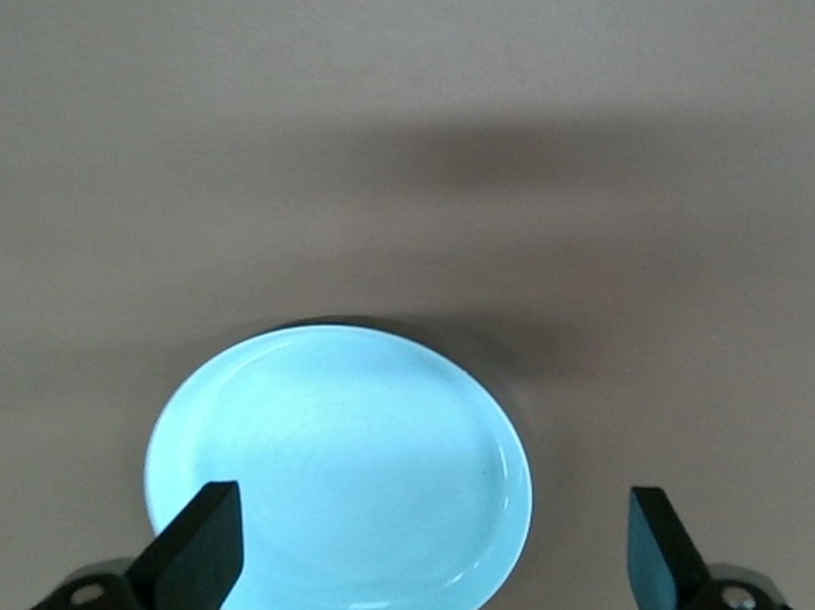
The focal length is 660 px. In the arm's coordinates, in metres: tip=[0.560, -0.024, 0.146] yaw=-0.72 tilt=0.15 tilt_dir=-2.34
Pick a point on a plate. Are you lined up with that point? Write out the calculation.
Plate: pixel (381, 469)
Going straight down, the gripper lands at: (460, 305)
Gap right in the picture ≈ -0.043 m
Gap up in the picture ≈ -0.088 m
Picture right, in the arm's axes = (cos(yaw), sin(yaw)) = (cos(-0.72), sin(-0.72)) = (0.752, -0.659)
Picture up, in the arm's axes = (-sin(yaw), cos(yaw)) = (0.659, 0.752)
Move = gap right × picture right + gap up × picture up = -0.043 × (0.752, -0.659) + (-0.088) × (0.659, 0.752) = (-0.090, -0.038) m
Target = tip + move = (0.560, -0.024) + (-0.090, -0.038) = (0.470, -0.062) m
Length of the move = √((-0.090)² + (-0.038)²) = 0.098 m
Lined up (within 0.02 m)? 0.098 ≥ 0.02, so no
